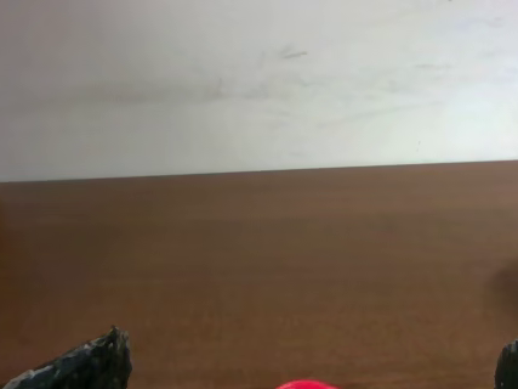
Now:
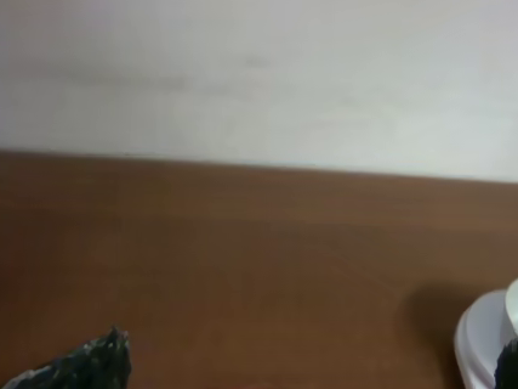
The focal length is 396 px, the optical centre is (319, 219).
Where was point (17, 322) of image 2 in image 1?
[58, 326]
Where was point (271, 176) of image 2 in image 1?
[319, 175]
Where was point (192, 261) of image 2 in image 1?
[240, 257]
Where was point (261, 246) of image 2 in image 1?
[315, 237]
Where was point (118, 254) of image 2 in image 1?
[163, 256]
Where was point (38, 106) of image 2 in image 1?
[87, 130]
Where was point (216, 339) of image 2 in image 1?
[271, 331]
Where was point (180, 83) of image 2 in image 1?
[219, 88]
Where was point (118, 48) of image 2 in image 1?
[157, 60]
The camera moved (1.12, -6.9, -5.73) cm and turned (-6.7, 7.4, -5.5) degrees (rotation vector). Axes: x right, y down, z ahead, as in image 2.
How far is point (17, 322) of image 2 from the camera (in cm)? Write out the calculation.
Same point in image 1: (58, 326)
Lens distortion: small
With the camera's turn undone = (58, 326) rotated by (6.7, -7.4, 5.5) degrees = (-23, 256)
Parallax in y = 256 - 322 = -66 px
Pixels from centre = 256 - 219 = 37 px
Depth = (focal length * move down - pixels from centre * move ahead) / parallax = (396 * (-6.9) - 37 * (-5.73)) / (-66) = (-2732.4 - (-212.01)) / (-66) = -2520.39 / (-66) = 38.2 cm
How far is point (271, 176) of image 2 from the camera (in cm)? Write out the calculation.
Same point in image 1: (319, 175)
Lens distortion: small
With the camera's turn undone = (319, 175) rotated by (6.7, -7.4, 5.5) degrees = (274, 124)
Parallax in y = 124 - 176 = -52 px
Pixels from centre = 124 - 219 = -95 px
Depth = (focal length * move down - pixels from centre * move ahead) / parallax = (396 * (-6.9) - (-95) * (-5.73)) / (-52) = (-2732.4 - 544.35) / (-52) = -3276.75 / (-52) = 63.0 cm
